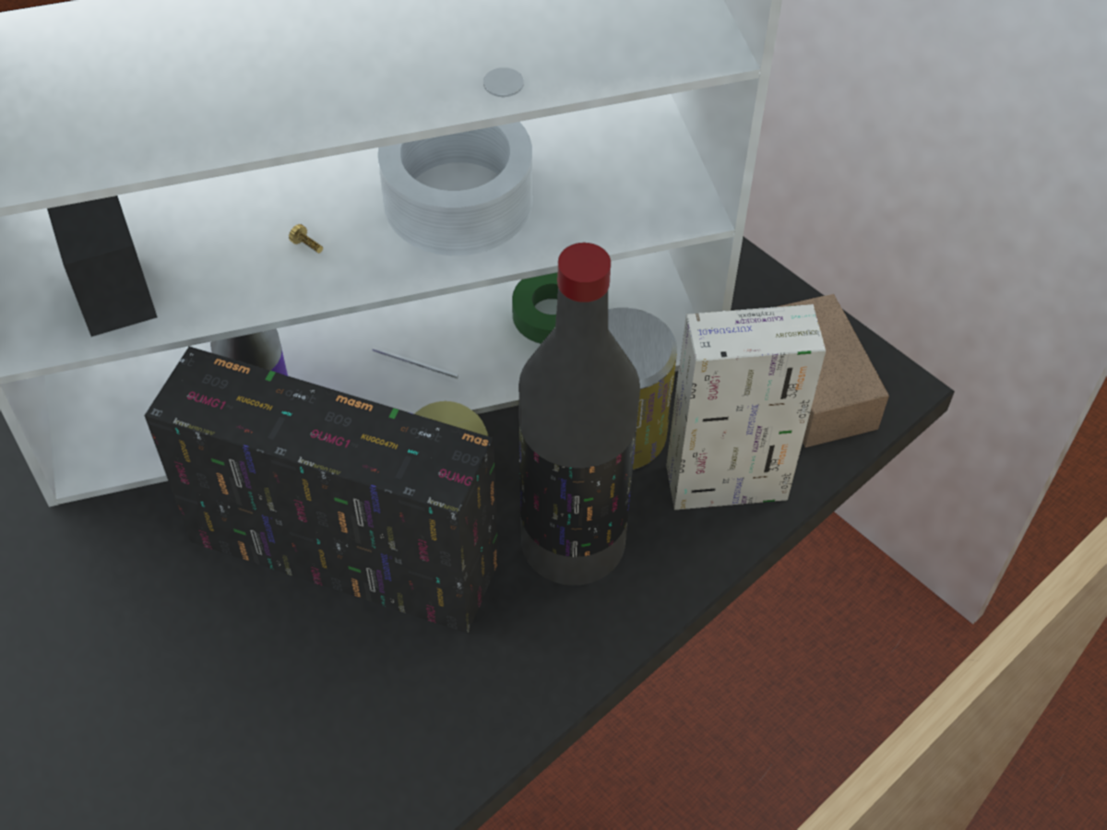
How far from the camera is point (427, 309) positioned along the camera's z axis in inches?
46.73

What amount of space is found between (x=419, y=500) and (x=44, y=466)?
0.326m

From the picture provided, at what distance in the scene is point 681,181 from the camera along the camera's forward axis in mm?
1070

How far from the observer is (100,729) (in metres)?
0.981

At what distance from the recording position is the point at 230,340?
1.024 m

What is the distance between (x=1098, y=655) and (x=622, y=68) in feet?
4.247

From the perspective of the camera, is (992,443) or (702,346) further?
(992,443)

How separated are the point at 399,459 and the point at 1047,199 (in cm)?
78.8

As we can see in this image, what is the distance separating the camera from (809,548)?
1.993 meters

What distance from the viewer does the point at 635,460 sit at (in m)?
1.092

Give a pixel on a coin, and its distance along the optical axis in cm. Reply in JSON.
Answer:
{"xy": [503, 82], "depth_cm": 91.1}

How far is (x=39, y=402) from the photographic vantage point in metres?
1.095

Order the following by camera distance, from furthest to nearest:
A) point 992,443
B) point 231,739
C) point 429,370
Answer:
point 992,443
point 429,370
point 231,739

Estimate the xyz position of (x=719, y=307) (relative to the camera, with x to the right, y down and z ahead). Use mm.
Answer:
(126, -82, 1119)

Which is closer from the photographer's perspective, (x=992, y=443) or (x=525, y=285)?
(x=525, y=285)

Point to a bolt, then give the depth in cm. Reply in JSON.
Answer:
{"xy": [302, 236], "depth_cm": 102.1}

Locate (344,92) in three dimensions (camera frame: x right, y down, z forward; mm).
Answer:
(-128, -198, 907)

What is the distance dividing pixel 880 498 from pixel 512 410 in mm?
916

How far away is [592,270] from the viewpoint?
0.823 meters
